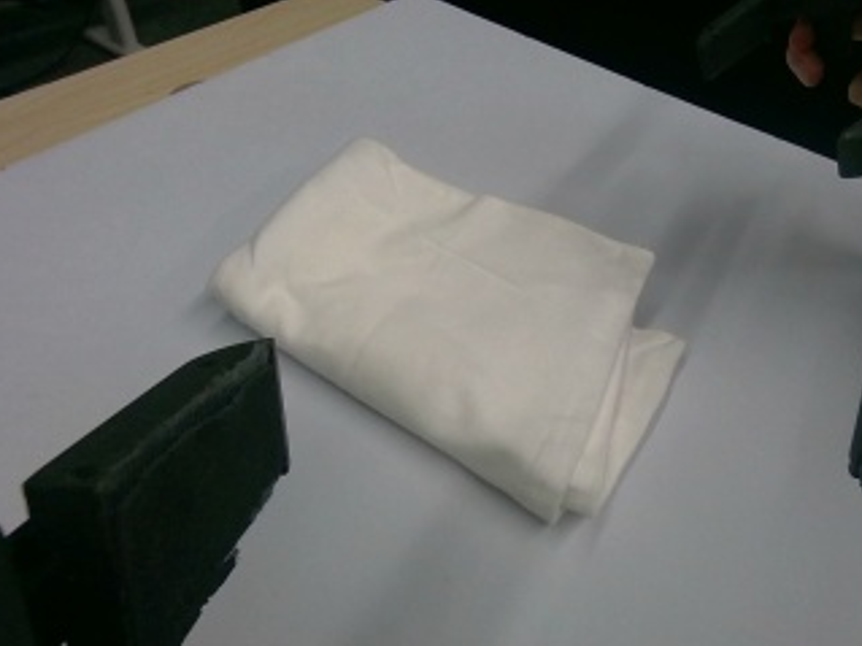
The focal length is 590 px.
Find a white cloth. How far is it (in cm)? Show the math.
Position in the image: (447, 298)
Endpoints: (296, 192), (649, 421)
Size in pixels = sqrt((649 - 296)^2 + (421 - 192)^2) = 421 px
Real size: about 21.1 cm
Depth = focal length * real size / size in pixels = 590 * 21.1 / 421 = 29.6 cm
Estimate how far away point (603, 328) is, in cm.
29.9
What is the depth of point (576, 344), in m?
0.287
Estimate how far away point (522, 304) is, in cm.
29.4
